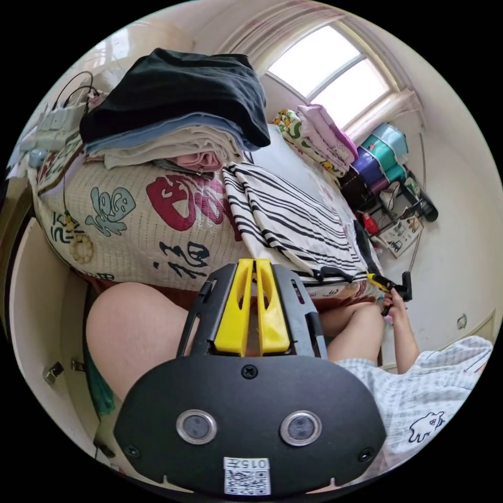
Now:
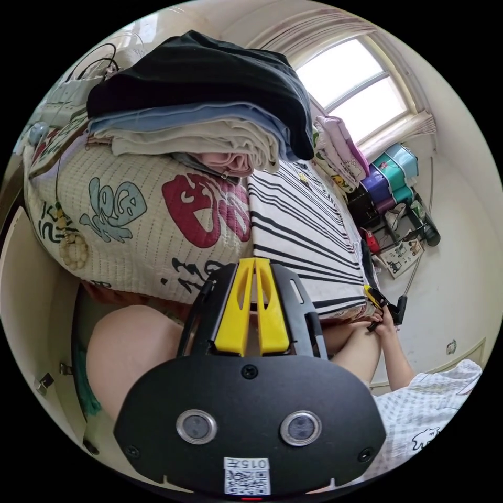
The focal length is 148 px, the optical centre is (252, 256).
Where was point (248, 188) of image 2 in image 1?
[224, 180]
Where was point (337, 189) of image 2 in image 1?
[327, 175]
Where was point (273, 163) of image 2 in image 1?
[238, 155]
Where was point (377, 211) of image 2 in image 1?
[371, 192]
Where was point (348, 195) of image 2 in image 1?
[340, 180]
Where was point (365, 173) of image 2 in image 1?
[354, 156]
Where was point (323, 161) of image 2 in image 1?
[309, 148]
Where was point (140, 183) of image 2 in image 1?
[129, 187]
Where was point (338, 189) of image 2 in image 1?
[328, 175]
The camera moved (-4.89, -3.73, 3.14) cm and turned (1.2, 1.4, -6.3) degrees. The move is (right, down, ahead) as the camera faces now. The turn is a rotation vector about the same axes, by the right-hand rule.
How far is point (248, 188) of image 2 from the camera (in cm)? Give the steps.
In image 1: (224, 180)
Lens distortion: too large to triangulate
Depth by eye ≈ 29.1 cm
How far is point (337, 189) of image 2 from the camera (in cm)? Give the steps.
In image 1: (327, 175)
Lens distortion: too large to triangulate
Depth by eye ≈ 143.8 cm
